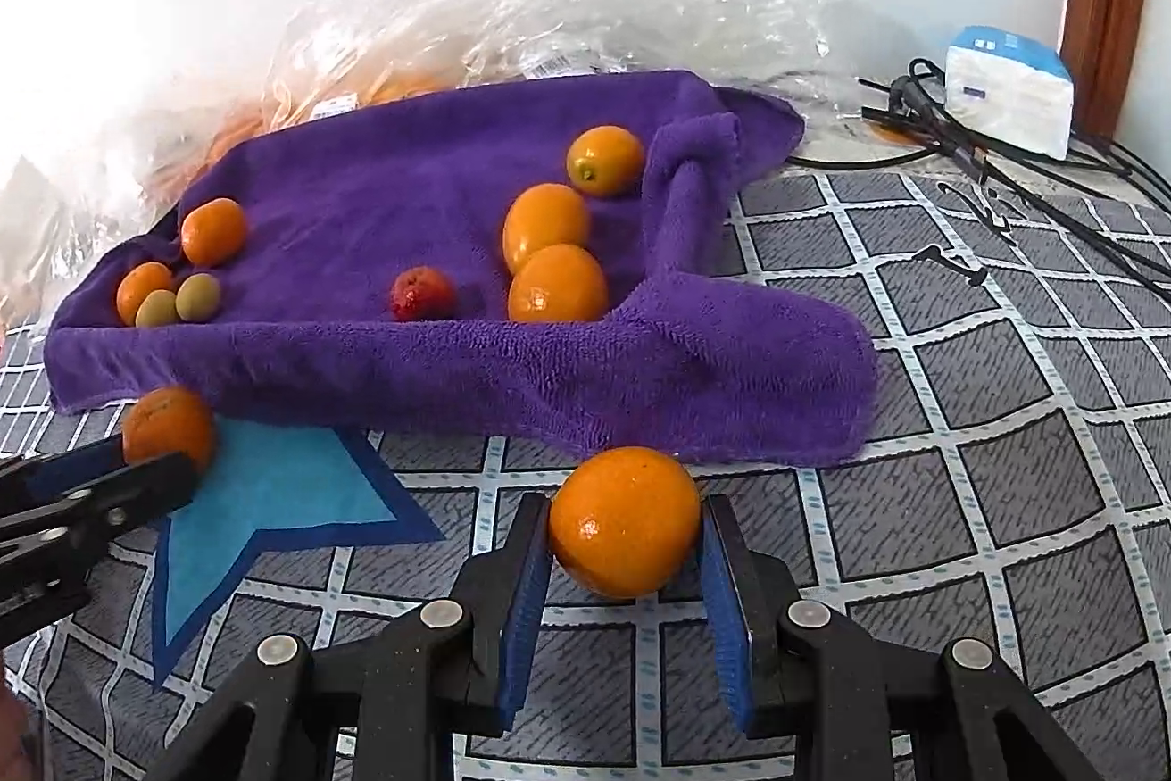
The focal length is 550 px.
Input: Check whether the width of the small orange @ <626, 518> is under 4cm. Format: JSON
Output: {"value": true}
Input: How far is the small orange @ <626, 518> away from the small red fruit @ <423, 292> (cm)? Format: JSON
Output: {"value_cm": 12}
Input: the depth at the towel @ <701, 369> (cm)? Format: JSON
Output: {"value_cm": 13}
